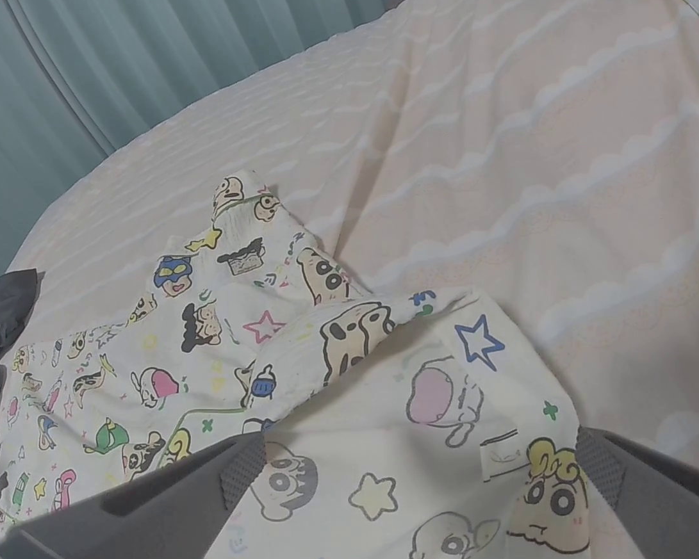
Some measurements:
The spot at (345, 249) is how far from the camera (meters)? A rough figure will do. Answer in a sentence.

The range from the camera to the spot at (345, 249) is 0.25 meters.

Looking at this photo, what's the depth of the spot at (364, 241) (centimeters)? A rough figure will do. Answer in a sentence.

The spot at (364, 241) appears at a camera distance of 25 centimeters.

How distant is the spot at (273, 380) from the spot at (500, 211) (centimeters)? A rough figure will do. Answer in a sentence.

The Euclidean distance from the spot at (500, 211) to the spot at (273, 380) measures 17 centimeters.

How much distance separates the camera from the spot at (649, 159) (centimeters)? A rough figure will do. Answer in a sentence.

In this image, the depth of the spot at (649, 159) is roughly 15 centimeters.

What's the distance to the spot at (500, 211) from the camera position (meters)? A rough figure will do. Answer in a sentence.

The spot at (500, 211) appears at a camera distance of 0.20 meters.

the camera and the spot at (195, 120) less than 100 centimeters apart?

yes

